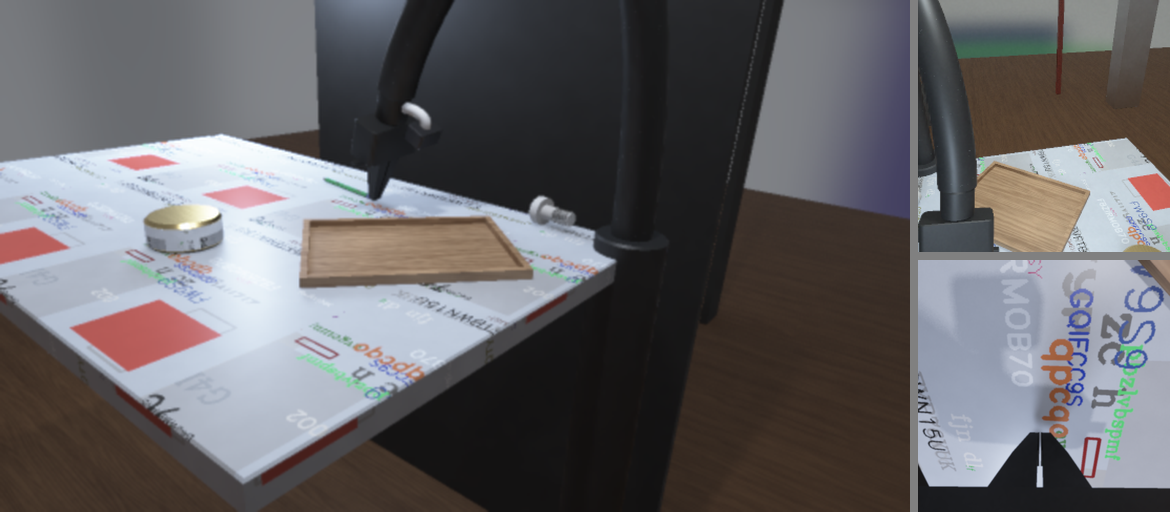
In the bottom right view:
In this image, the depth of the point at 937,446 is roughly 16.2cm.
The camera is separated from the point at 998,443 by 15.2cm.
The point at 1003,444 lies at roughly 15.2cm from the camera.
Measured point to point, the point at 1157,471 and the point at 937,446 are 18.3cm apart.
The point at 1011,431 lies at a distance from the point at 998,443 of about 1.8cm.
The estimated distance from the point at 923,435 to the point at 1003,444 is 6.9cm.
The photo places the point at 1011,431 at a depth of 14.5cm.
